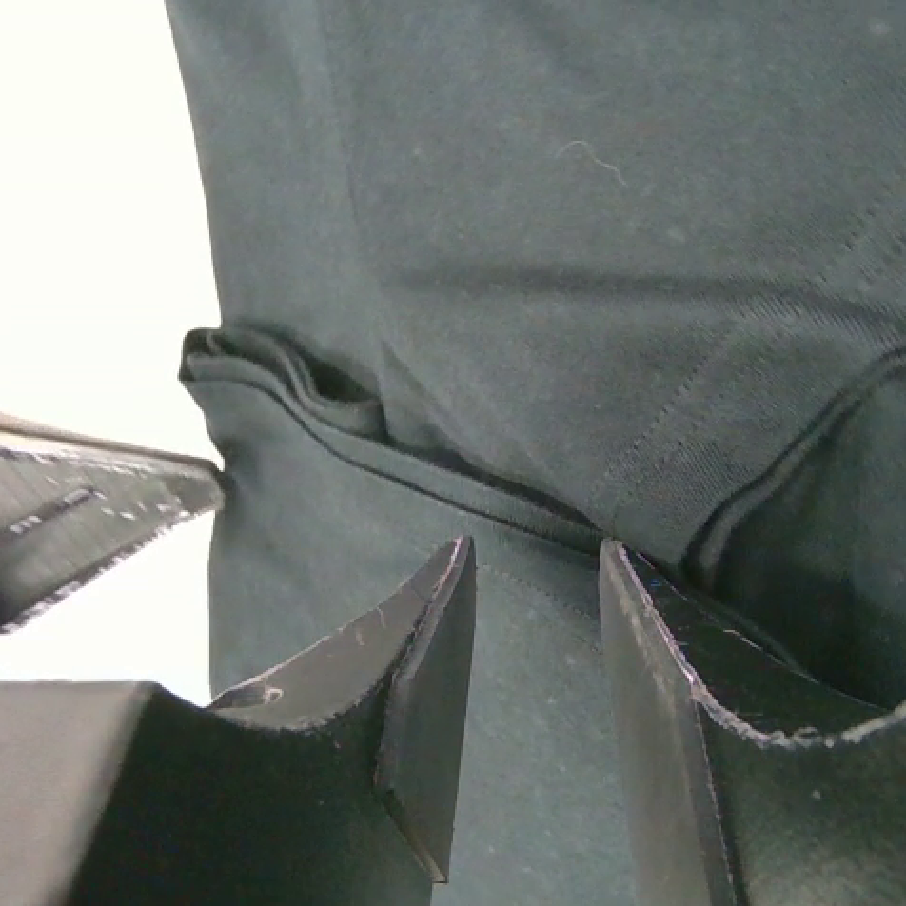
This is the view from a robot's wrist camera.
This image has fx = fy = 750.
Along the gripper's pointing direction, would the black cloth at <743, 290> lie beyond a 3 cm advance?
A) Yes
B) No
B) No

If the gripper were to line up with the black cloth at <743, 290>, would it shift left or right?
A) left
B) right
B) right

